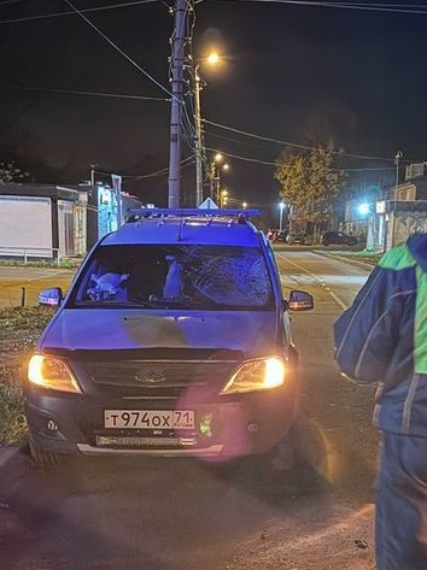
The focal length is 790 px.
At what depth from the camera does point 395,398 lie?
2.46 meters

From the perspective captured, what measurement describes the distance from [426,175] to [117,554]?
62554 millimetres

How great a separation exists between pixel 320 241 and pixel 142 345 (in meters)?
73.4

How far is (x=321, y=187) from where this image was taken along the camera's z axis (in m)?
75.0

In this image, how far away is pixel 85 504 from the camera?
4.97m

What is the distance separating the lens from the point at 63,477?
5487mm

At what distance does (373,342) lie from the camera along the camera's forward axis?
2501 mm

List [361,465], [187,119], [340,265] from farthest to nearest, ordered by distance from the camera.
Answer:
[340,265] → [187,119] → [361,465]

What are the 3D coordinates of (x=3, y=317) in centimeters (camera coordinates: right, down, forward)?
(-412, 66, 1566)

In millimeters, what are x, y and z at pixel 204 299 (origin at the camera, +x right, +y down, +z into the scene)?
(-66, 115, 5933)

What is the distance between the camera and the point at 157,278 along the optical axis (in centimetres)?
630

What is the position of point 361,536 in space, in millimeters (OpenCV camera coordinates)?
(866, 1472, 4446)

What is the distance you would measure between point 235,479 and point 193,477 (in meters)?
0.31

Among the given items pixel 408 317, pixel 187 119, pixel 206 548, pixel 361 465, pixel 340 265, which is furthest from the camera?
pixel 340 265

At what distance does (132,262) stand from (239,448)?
87.7 inches

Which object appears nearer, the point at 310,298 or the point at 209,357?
the point at 209,357

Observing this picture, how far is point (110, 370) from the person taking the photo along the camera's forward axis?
16.0ft

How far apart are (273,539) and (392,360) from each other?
2.27m

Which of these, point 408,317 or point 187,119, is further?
point 187,119

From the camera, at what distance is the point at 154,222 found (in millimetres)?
7488

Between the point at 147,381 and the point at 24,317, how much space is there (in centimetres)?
1136

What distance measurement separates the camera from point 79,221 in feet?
139

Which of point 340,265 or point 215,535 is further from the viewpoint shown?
point 340,265
